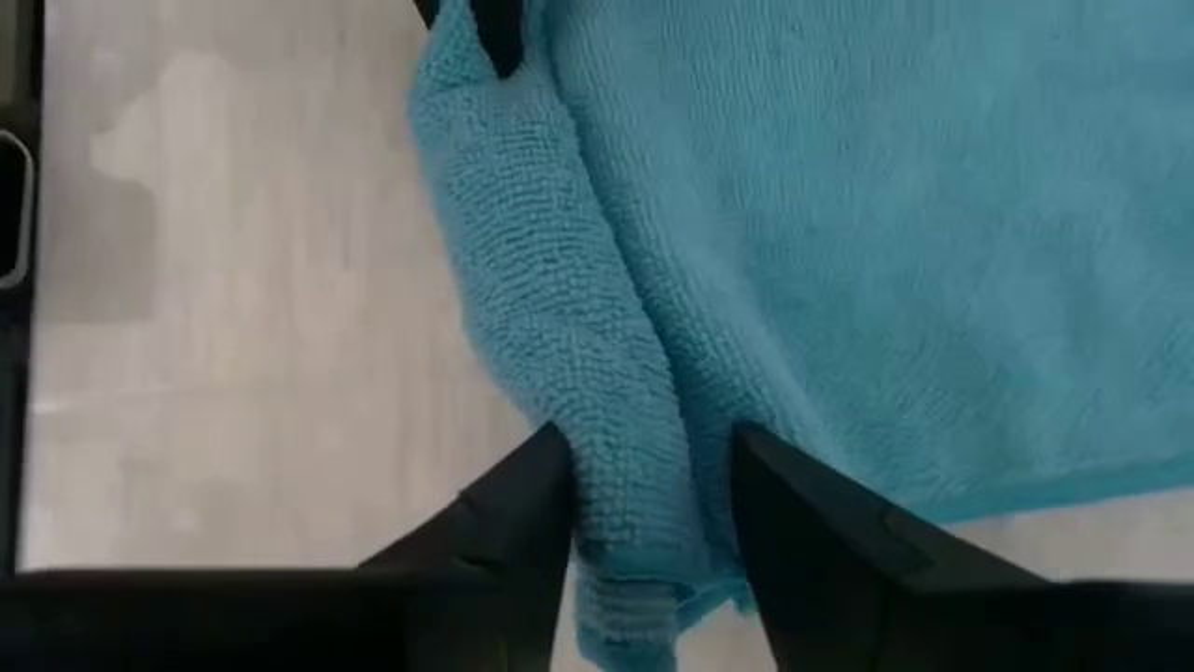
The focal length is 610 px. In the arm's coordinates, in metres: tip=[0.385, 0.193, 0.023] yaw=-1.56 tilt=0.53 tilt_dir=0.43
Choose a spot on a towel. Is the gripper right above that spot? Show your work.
Towel: at (814, 211)
Spot straight below the gripper: (655, 441)
Error right in the image ~ 0.032 m
Error up in the image ~ 0.049 m
Image right, in the arm's axes = (cos(yaw), sin(yaw)) = (cos(-1.56), sin(-1.56)) = (0.011, -1.000)
Image up, in the arm's axes = (-sin(yaw), cos(yaw)) = (1.000, 0.011)
Move = error right * image right + error up * image up = 0.032 * (0.011, -1.000) + 0.049 * (1.000, 0.011) = (0.049, -0.031) m
Goal = tip + move = (0.385, 0.193) + (0.049, -0.031) = (0.434, 0.162) m
Distance to move = sqrt(0.049**2 + (-0.031)**2) = 0.058 m
Lined up (within 0.02 m)? 0.058 >= 0.02, so no
